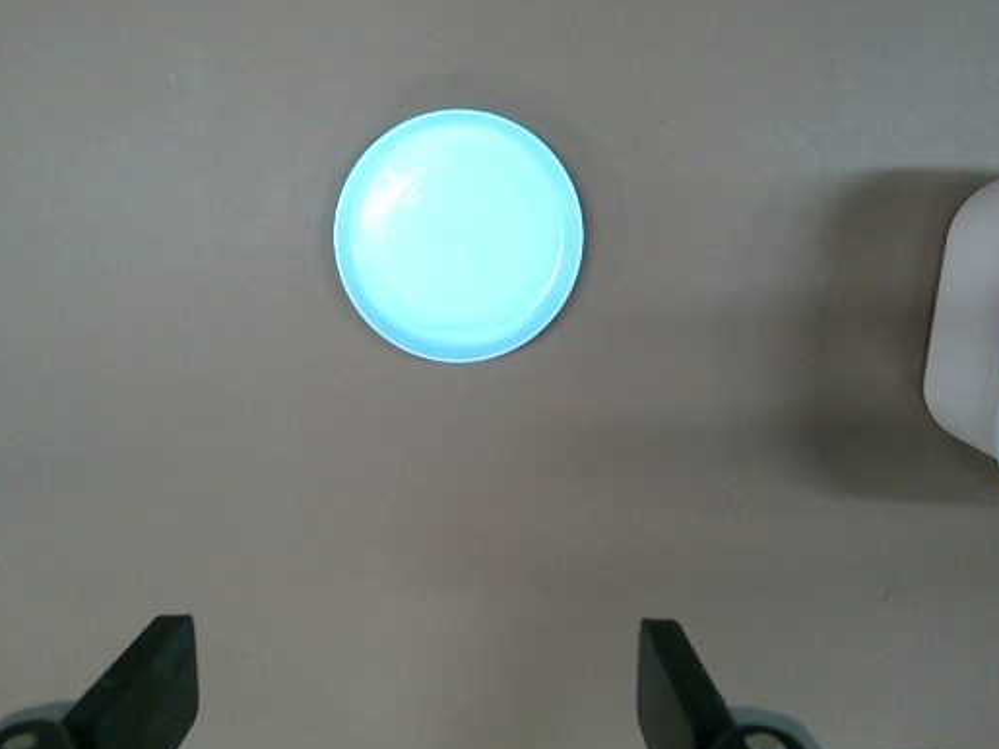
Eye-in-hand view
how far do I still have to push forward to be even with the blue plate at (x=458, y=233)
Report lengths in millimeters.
About 416 mm

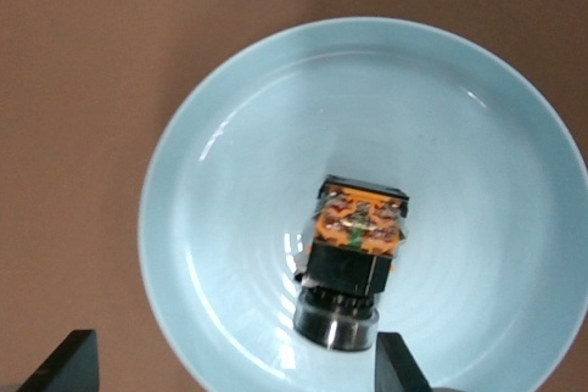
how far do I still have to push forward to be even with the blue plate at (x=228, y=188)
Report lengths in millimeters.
About 50 mm

